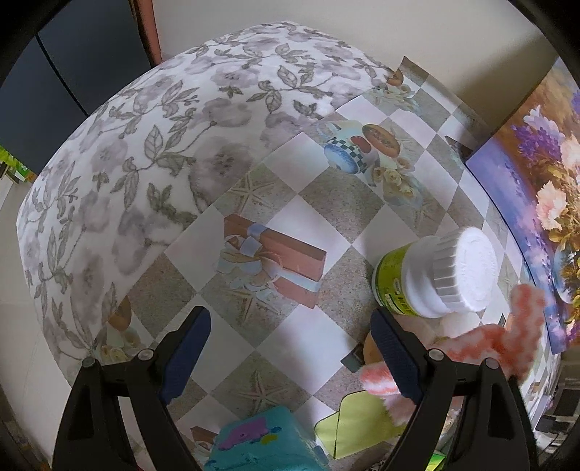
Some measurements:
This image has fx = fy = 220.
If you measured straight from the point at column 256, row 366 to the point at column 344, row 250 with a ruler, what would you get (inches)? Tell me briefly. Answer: approx 4.9 inches
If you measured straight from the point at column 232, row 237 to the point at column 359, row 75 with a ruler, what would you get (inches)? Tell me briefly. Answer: approx 12.6 inches
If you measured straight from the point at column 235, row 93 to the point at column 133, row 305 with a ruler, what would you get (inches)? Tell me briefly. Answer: approx 10.5 inches
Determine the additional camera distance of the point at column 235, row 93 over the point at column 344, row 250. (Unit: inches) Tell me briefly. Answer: 1.3 inches, approximately.
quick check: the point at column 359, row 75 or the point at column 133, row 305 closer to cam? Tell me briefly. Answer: The point at column 133, row 305 is nearer.
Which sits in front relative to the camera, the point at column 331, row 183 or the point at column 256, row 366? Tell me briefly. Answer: The point at column 256, row 366 is in front.
